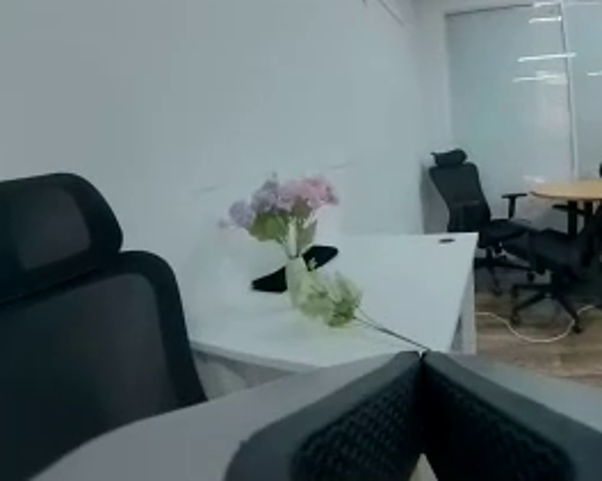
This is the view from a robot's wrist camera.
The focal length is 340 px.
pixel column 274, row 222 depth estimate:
0.778 metres.
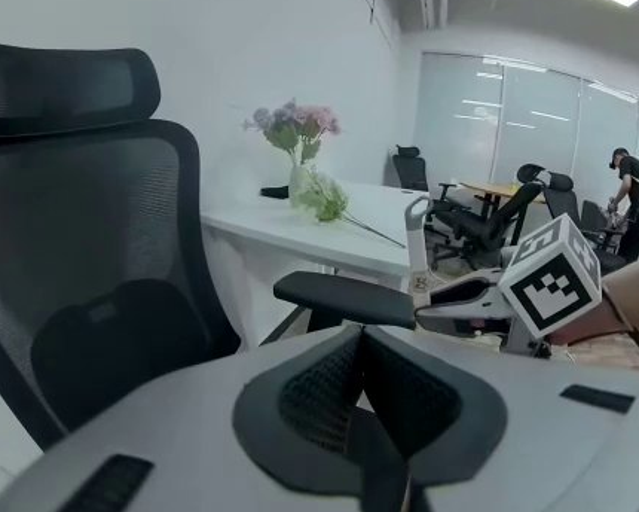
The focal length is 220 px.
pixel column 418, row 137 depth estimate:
2.336 metres.
